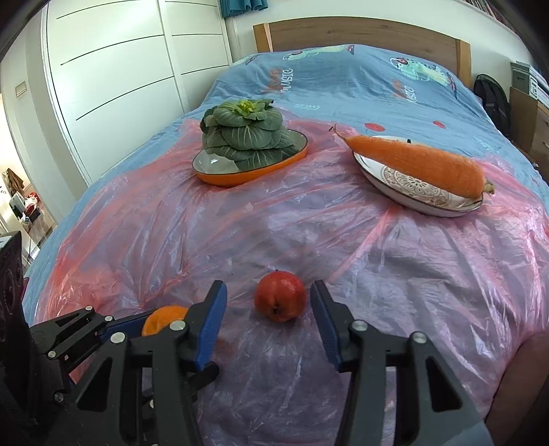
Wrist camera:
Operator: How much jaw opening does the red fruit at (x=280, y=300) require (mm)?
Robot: 33
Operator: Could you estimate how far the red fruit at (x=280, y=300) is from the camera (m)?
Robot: 0.119
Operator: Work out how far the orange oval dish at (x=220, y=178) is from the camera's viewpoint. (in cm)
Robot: 24.3
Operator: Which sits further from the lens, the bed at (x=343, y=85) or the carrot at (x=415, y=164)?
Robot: bed
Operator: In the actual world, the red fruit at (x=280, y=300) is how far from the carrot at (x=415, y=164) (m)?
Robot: 0.207
